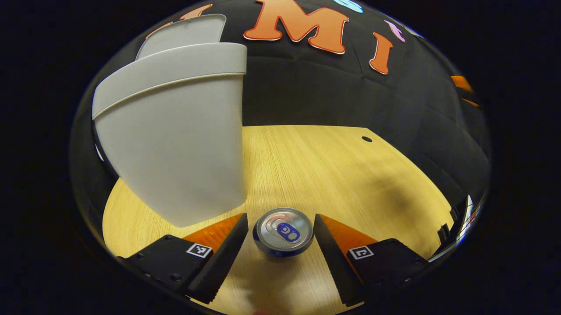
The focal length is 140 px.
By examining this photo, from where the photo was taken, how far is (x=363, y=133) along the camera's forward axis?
25.25 inches

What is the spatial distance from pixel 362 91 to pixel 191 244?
0.759 metres

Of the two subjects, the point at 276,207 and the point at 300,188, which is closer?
the point at 276,207

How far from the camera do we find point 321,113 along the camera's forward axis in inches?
22.98

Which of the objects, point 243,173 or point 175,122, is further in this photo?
point 243,173

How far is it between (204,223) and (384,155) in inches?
26.09

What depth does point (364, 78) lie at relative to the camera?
43.6 cm

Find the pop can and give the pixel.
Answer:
[283,232]

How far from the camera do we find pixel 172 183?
149mm

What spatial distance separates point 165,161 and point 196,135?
0.054 meters

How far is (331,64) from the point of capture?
0.379 metres

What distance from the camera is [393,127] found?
679mm

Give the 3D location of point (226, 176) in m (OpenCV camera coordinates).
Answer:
(-0.084, 0.024, 0.206)

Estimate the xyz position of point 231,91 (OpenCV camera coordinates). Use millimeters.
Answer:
(-55, -91, 132)

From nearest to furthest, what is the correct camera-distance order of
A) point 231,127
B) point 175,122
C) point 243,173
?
point 175,122 → point 231,127 → point 243,173

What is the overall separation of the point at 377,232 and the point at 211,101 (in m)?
0.395

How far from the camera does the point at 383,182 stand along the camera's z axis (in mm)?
349

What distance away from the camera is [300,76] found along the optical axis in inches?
16.35
